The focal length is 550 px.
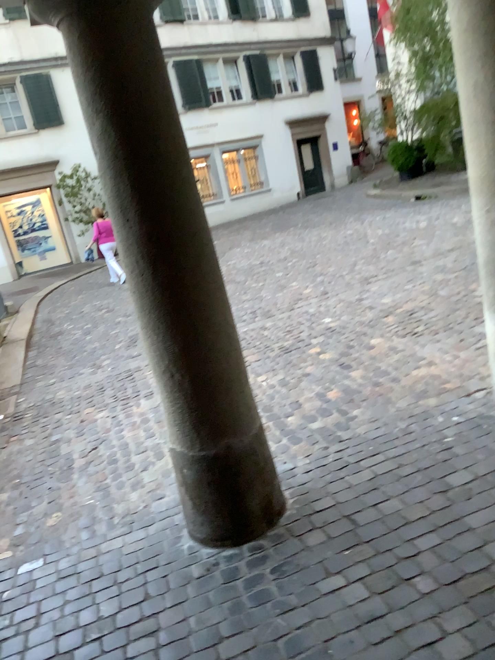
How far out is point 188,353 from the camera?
2086 mm

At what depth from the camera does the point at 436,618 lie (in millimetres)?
1647

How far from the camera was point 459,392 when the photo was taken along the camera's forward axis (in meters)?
3.09

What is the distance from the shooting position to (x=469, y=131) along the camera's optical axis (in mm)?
2484

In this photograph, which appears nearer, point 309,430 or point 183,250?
point 183,250

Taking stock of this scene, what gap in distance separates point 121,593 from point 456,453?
1557 mm

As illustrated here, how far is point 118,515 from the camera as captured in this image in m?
2.71

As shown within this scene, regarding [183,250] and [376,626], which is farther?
[183,250]

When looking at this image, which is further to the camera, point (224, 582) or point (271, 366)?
point (271, 366)

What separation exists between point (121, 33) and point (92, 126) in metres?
0.32

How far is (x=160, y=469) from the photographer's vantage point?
312 centimetres

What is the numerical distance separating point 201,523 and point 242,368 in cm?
68

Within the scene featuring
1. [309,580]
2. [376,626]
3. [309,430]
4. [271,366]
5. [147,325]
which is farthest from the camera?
[271,366]

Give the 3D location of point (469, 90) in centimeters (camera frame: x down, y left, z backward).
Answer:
(-105, -100, -245)

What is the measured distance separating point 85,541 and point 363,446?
1.42 meters

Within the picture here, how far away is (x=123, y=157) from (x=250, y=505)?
1.44 m

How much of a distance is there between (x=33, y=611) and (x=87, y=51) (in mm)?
2093

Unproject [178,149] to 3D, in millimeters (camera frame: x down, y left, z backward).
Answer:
(-637, 251, -2006)

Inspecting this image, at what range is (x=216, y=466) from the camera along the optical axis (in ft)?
7.19

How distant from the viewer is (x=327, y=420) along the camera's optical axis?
3141 millimetres

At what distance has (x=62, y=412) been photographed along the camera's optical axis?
4.51 meters

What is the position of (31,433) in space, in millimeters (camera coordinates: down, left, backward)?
(859, 1676, -4250)

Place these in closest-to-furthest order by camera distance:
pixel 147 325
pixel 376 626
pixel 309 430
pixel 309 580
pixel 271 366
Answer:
pixel 376 626
pixel 309 580
pixel 147 325
pixel 309 430
pixel 271 366
